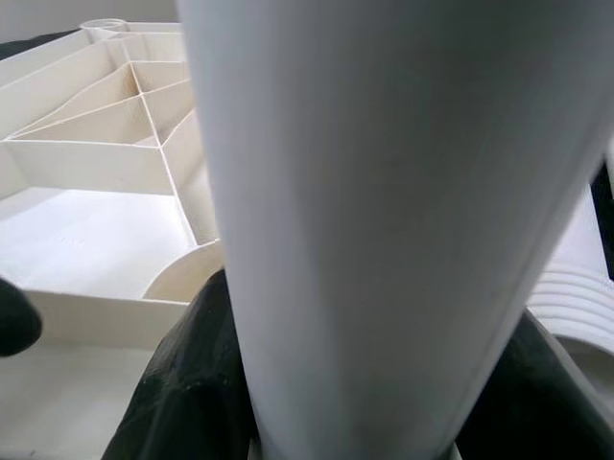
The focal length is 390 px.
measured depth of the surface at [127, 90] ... 13.4 inches
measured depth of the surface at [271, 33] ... 1.6 inches
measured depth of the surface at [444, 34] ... 1.5 inches
